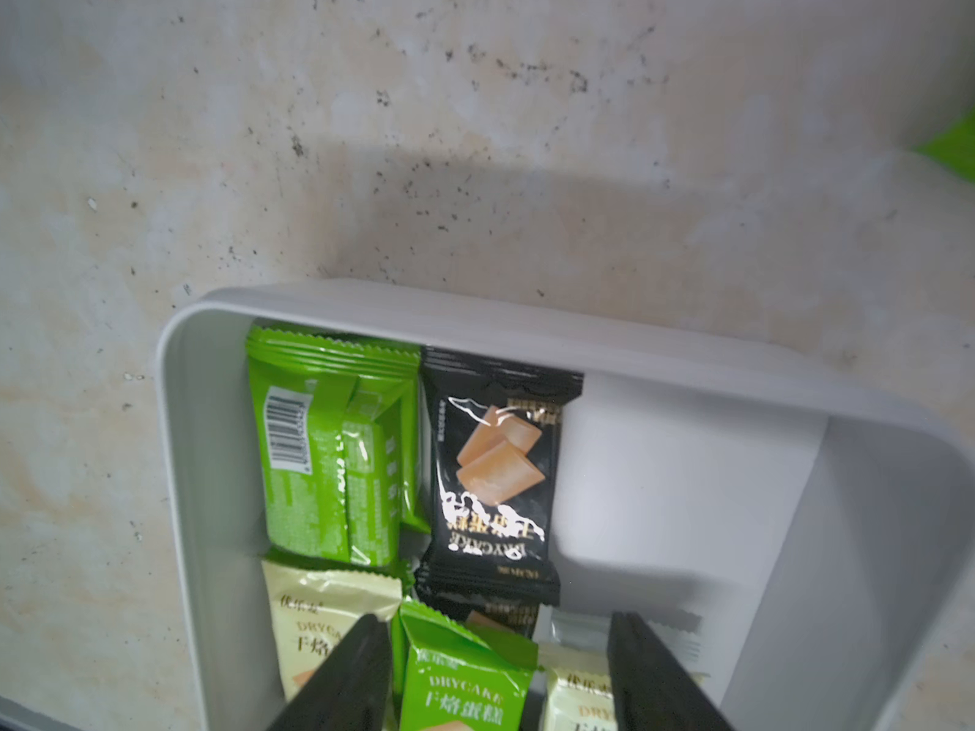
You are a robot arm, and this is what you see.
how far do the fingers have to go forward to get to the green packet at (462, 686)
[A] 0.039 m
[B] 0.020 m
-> [B] 0.020 m
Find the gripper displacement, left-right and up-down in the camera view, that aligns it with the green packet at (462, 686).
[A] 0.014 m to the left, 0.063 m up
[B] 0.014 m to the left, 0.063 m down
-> [B] 0.014 m to the left, 0.063 m down
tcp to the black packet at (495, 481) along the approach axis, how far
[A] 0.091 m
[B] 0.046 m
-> [B] 0.046 m
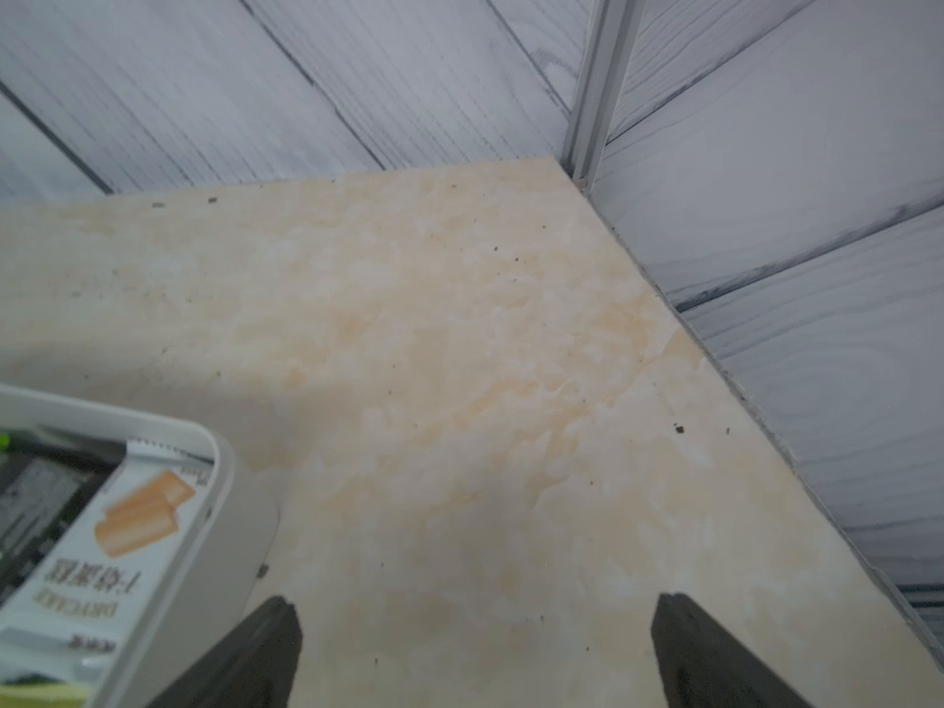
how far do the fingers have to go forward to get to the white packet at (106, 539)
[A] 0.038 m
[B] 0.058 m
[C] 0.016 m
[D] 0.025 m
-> [A] 0.038 m
